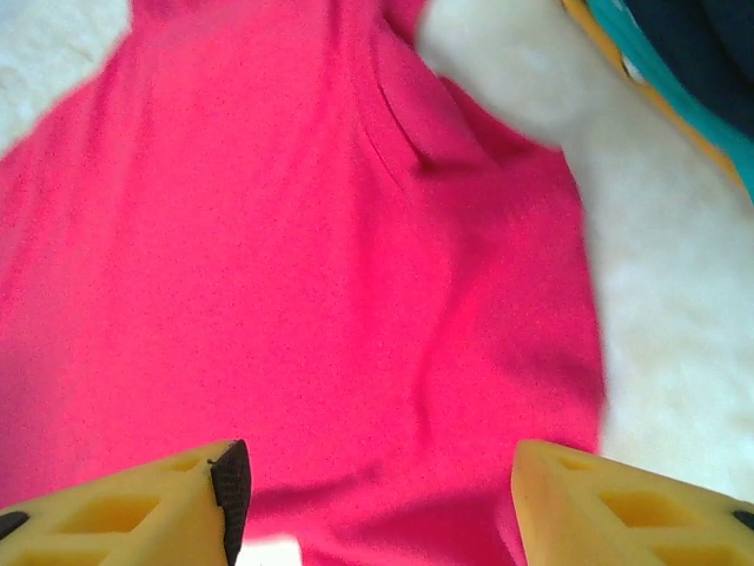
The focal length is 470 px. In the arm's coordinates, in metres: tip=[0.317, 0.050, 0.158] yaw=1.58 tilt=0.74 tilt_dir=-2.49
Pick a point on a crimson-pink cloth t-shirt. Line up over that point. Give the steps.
Crimson-pink cloth t-shirt: at (308, 295)
Spot straight below the gripper: (522, 395)
Error right in the image ≈ -0.124 m
Error up in the image ≈ 0.053 m
Image right, in the arm's axes = (cos(yaw), sin(yaw)) = (cos(1.58), sin(1.58)) = (-0.009, 1.000)
Image up, in the arm's axes = (-sin(yaw), cos(yaw)) = (-1.000, -0.009)
Move = error right × image right + error up × image up = -0.124 × (-0.009, 1.000) + 0.053 × (-1.000, -0.009) = (-0.052, -0.124) m
Goal = tip + move = (0.317, 0.050) + (-0.052, -0.124) = (0.265, -0.074) m
Length of the move = √((-0.052)² + (-0.124)²) = 0.134 m
Lined up already (within 0.02 m)? 0.134 ≥ 0.02, so no
